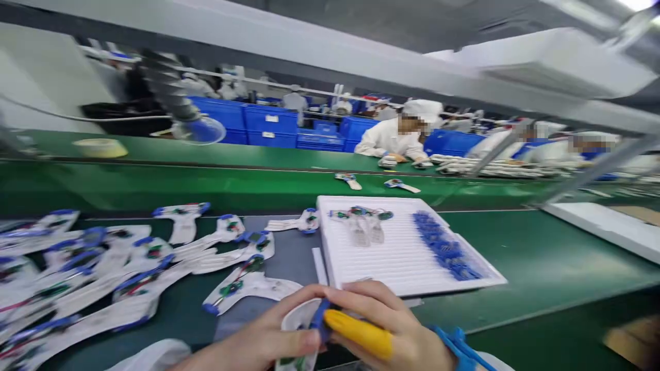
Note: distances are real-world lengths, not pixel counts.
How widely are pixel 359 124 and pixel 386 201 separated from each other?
5.611 ft

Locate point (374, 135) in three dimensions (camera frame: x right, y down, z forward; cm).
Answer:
(36.9, -50.6, 116.5)

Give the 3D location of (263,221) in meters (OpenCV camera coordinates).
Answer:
(-0.164, 0.123, 0.440)

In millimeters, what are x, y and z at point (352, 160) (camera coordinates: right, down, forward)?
(223, -283, 1244)

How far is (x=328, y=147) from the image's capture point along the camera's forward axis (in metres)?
2.104

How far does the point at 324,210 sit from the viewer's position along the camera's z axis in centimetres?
47.4

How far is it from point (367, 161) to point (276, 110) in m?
1.315

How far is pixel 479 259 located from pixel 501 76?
53.3 cm

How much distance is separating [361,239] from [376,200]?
0.678 feet

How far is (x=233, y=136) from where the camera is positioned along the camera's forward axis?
6.029 ft

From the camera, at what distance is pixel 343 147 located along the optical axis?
7.119 ft

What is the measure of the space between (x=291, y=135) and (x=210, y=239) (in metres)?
1.861

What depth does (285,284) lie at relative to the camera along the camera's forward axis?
0.987 ft

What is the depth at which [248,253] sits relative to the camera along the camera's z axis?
343 millimetres

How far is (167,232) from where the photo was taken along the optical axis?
0.371 meters

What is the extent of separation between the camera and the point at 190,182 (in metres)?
0.868

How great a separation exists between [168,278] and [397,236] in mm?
504

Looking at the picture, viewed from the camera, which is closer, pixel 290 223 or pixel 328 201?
pixel 290 223

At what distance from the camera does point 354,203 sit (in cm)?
52.0
